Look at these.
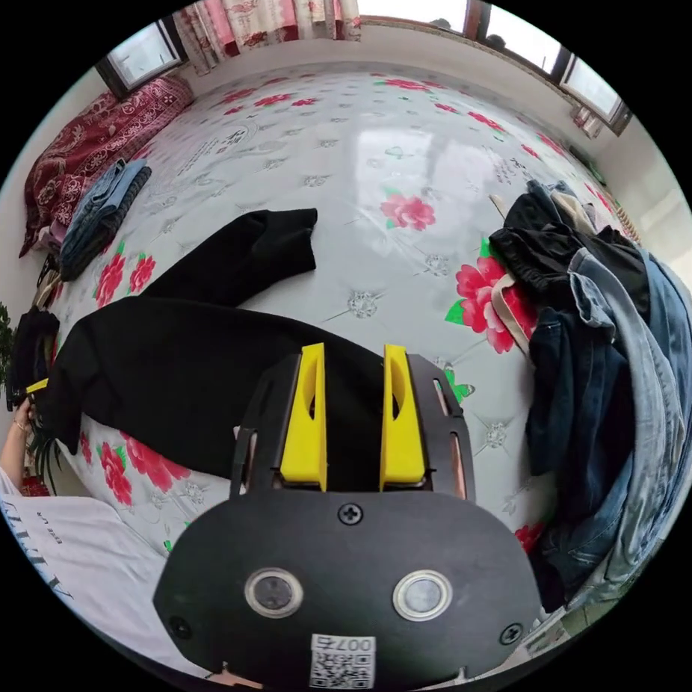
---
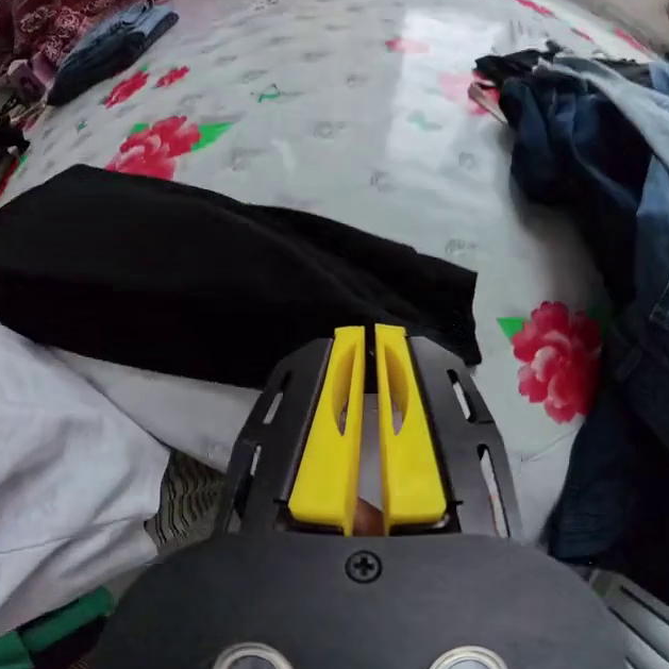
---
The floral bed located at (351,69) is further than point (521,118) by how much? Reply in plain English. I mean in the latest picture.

Relative to the camera, the floral bed located at (351,69) is deeper than point (521,118) by 12.0 cm.

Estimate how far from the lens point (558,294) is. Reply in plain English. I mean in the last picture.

The image puts point (558,294) at a depth of 31.6 cm.

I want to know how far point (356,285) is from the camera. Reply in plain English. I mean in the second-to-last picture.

The range from the camera to point (356,285) is 28.0 cm.

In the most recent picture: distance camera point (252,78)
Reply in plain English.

Point (252,78) sits 45.2 cm from the camera.

